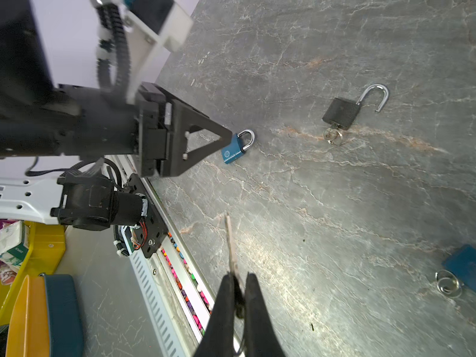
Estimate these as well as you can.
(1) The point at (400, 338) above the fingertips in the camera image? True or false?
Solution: False.
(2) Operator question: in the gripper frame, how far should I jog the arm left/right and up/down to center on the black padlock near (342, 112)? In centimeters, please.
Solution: Right: 12.9 centimeters and up: 3.8 centimeters.
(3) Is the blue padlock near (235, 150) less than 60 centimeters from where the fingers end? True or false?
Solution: True.
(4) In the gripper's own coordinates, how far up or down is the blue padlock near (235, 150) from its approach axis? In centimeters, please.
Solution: Down: 2.8 centimeters.
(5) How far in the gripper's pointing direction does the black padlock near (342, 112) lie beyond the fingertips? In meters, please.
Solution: 0.183 meters.
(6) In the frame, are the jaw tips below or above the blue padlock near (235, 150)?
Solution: Below.
